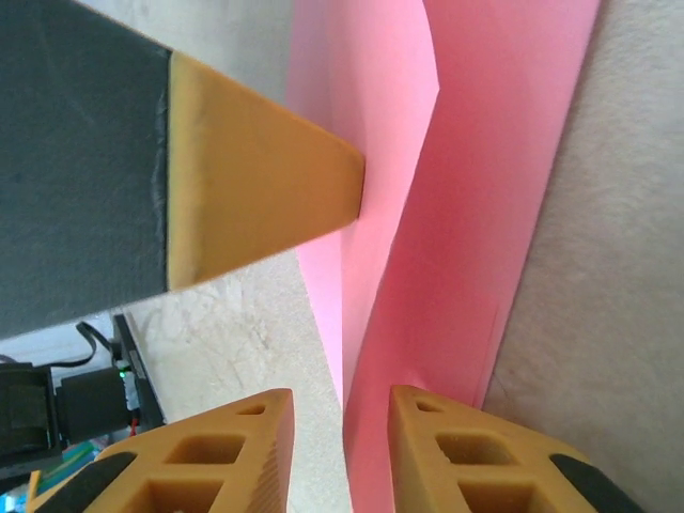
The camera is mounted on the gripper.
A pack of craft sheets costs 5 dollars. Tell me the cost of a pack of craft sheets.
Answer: 5 dollars
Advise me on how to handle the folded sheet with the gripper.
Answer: Pinch it gently to avoid creasing.
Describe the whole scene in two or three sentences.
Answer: A folded pink sheet that looks like paper stands on a pale, mottled surface, with two orange-yellow gripper fingers at the bottom edge. A dark grey and orange-yellow tapered part reaches in from the upper left. Some black equipment and a cable are visible at the lower left.
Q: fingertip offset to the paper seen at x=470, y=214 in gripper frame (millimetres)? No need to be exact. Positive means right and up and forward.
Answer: +26, +42, +11
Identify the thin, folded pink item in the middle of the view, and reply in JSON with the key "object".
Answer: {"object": "paper"}
